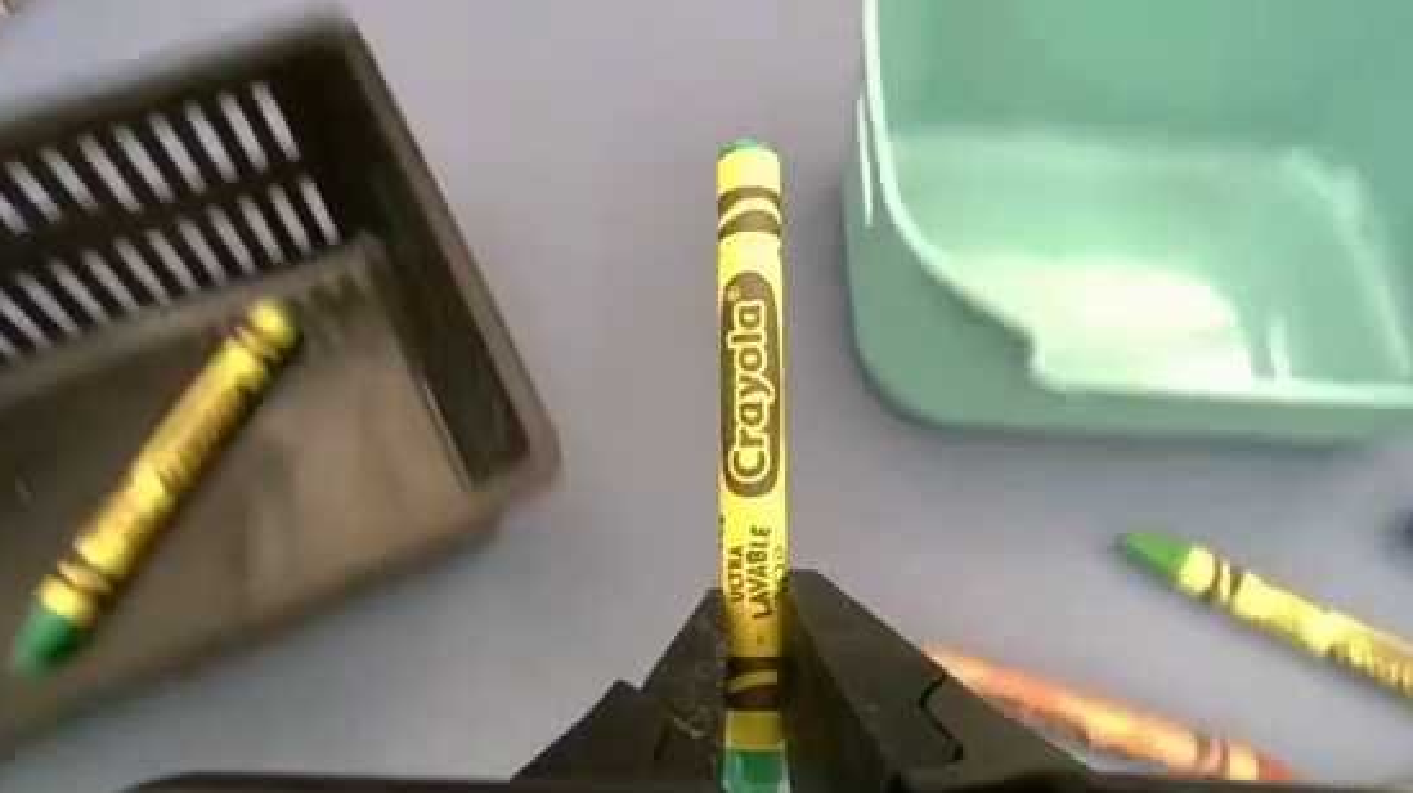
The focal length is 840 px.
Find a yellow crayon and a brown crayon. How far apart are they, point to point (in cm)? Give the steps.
Yellow crayon: at (93, 572), depth ≈ 17.1 cm
Brown crayon: at (1082, 719), depth ≈ 16.6 cm
Offset across the image ≈ 20.3 cm
Depth offset = 17.1 − 16.6 = 0.5 cm
Distance = √(offset across the image² + depth offset²) = √(20.3² + 0.5²) = 20.3 cm
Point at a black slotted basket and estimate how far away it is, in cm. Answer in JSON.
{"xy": [47, 253], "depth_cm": 17.5}
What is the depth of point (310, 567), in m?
0.18
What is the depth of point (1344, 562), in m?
0.19
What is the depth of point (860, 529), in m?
0.19
